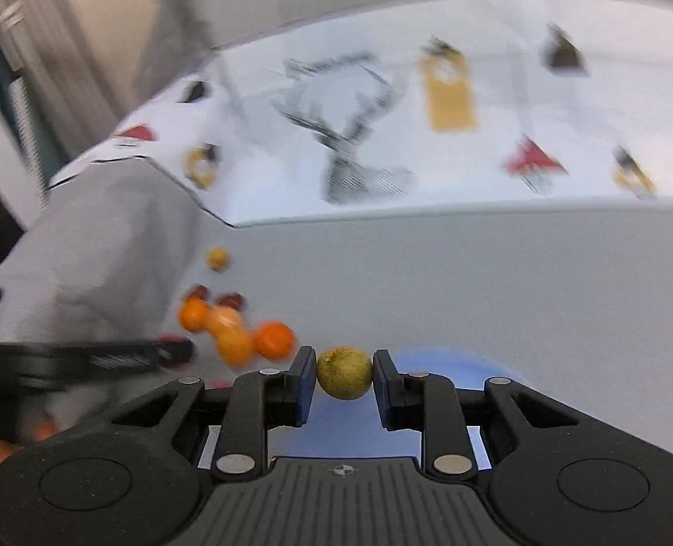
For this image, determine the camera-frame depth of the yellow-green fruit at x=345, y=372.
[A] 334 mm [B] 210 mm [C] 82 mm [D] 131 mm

[D] 131 mm

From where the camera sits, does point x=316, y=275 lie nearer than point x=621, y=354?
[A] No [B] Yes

[A] No

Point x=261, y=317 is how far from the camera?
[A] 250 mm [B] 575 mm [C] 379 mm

[C] 379 mm

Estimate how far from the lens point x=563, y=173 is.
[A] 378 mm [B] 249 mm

[A] 378 mm

